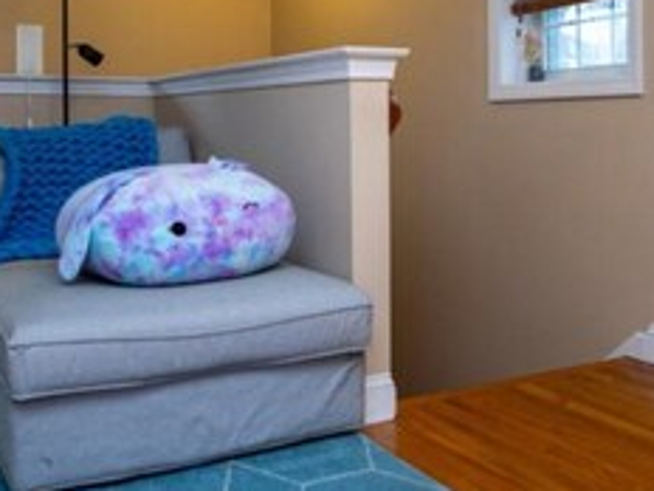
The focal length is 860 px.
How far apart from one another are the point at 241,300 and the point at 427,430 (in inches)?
25.1

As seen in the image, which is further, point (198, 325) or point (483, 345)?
point (483, 345)

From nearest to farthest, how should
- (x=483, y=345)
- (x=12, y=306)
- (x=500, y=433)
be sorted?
1. (x=12, y=306)
2. (x=500, y=433)
3. (x=483, y=345)

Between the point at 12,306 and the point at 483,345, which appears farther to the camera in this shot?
the point at 483,345

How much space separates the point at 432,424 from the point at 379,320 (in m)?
0.31

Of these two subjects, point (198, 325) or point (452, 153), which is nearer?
point (198, 325)

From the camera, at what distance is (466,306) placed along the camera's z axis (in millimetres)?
3815

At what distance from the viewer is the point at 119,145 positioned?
2710 millimetres

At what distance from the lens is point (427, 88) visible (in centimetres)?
402

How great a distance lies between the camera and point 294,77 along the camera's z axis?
239 cm

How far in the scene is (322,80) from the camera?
2.27 meters

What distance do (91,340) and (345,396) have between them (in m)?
0.71

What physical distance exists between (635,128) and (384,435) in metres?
1.43

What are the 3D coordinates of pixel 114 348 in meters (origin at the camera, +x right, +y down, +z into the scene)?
(-0.45, 0.21, 1.86)

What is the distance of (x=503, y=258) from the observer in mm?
3597

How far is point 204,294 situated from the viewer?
207 centimetres

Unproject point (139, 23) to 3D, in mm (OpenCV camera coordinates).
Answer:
(-1162, -1372, 5186)

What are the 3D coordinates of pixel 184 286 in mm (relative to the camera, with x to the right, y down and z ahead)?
(-353, 94, 2143)

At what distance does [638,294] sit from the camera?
3.01 m

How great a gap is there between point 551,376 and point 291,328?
1119 mm

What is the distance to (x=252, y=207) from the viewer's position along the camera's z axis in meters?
2.23

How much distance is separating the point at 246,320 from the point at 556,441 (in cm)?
86

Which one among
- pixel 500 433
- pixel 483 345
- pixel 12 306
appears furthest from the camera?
pixel 483 345
